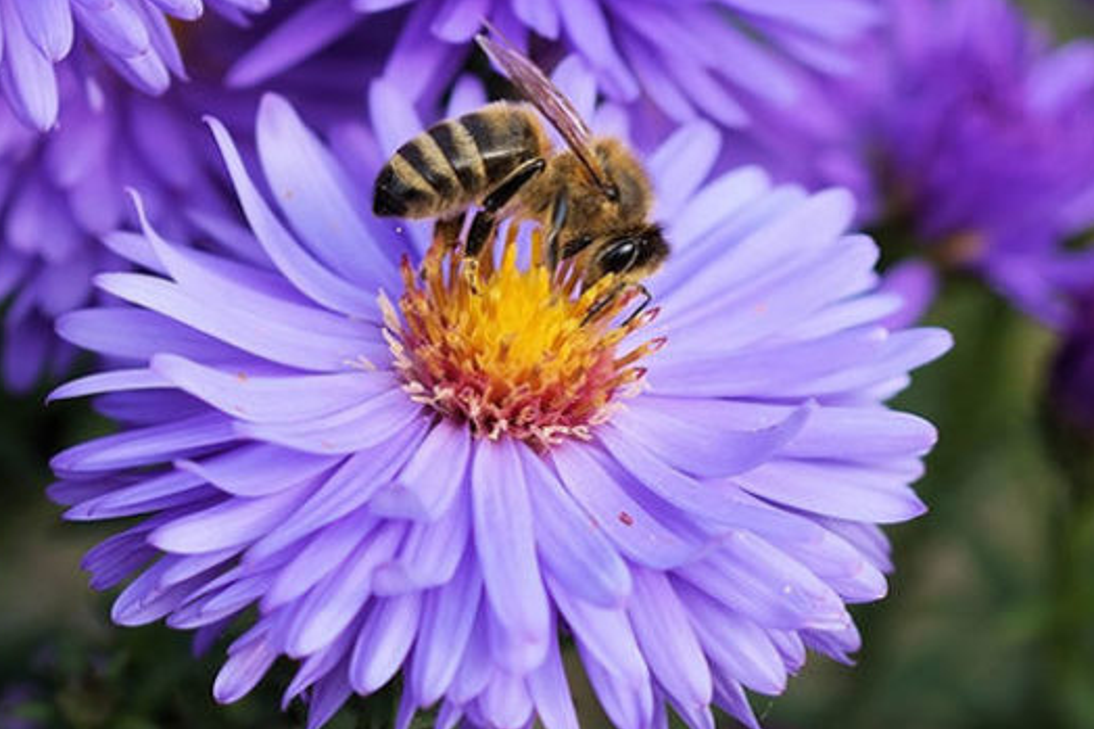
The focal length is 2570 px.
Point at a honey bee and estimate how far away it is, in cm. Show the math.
Pixel: (531, 180)
Edge pixels: (416, 136), (669, 247)
Apparent span = √((669 − 416)² + (247 − 136)²) = 276 px
True span ≈ 1.2 cm
Depth = focal length × true span / apparent span = 2570 × 1.2 / 276 = 11.2 cm
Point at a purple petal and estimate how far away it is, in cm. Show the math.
Pixel: (239, 328)
Edge pixels: (97, 280), (383, 360)
Apparent span = √((383 − 97)² + (360 − 280)²) = 297 px
True span ≈ 1.2 cm
Depth = focal length × true span / apparent span = 2570 × 1.2 / 297 = 10.4 cm
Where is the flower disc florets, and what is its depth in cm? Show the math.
Pixel: (512, 343)
Edge pixels: (383, 308), (641, 377)
Apparent span = √((641 − 383)² + (377 − 308)²) = 267 px
True span ≈ 1.2 cm
Depth = focal length × true span / apparent span = 2570 × 1.2 / 267 = 11.6 cm
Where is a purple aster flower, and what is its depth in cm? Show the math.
Pixel: (495, 448)
Edge pixels: (57, 391), (921, 466)
Apparent span = √((921 − 57)² + (466 − 391)²) = 867 px
True span ≈ 3.6 cm
Depth = focal length × true span / apparent span = 2570 × 3.6 / 867 = 10.7 cm
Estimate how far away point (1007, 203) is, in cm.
14.3
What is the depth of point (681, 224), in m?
0.119
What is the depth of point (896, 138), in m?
0.147
